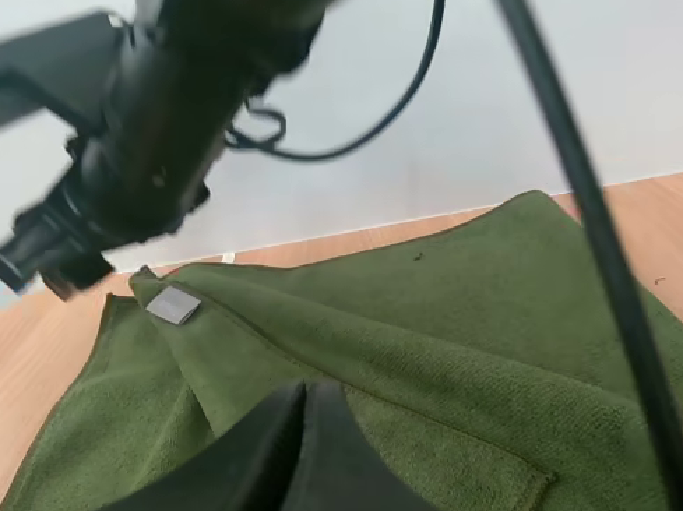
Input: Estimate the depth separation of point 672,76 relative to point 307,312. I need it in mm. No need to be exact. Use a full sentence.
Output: Point 672,76 is farther from the camera than point 307,312 by 65 millimetres.
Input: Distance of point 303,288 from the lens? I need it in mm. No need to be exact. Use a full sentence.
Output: Point 303,288 appears at a camera distance of 422 millimetres.
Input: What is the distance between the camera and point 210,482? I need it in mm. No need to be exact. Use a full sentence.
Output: The distance between the lens and point 210,482 is 72 millimetres.
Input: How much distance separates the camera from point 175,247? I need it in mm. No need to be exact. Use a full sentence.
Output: The z-distance from the camera to point 175,247 is 511 millimetres.
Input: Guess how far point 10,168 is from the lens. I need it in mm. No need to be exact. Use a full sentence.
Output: The camera's distance to point 10,168 comes out to 472 millimetres.
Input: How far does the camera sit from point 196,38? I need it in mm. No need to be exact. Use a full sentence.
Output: The camera is separated from point 196,38 by 212 millimetres.
